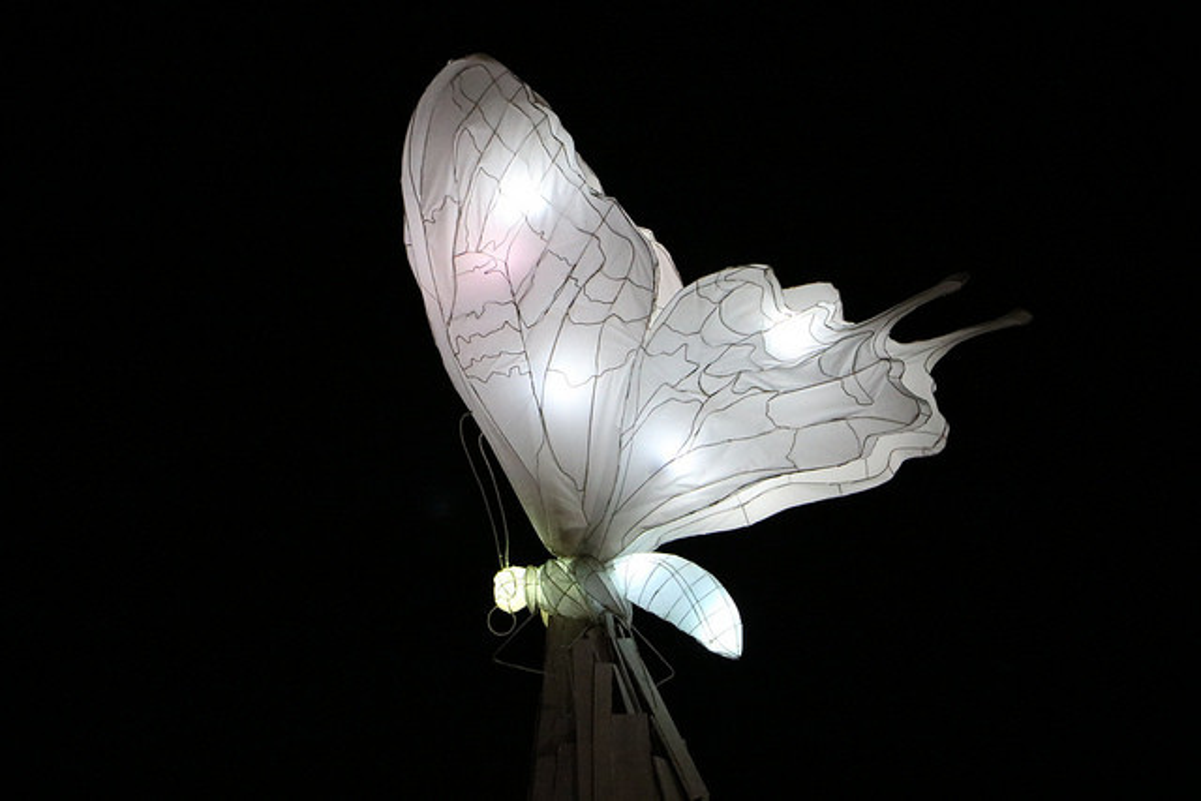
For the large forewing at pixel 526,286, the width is 0.64 metres.
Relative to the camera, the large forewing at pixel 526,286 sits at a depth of 4.29 metres.
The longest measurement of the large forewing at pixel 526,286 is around 1.31 metres.
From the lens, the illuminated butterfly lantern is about 4.37 metres away.
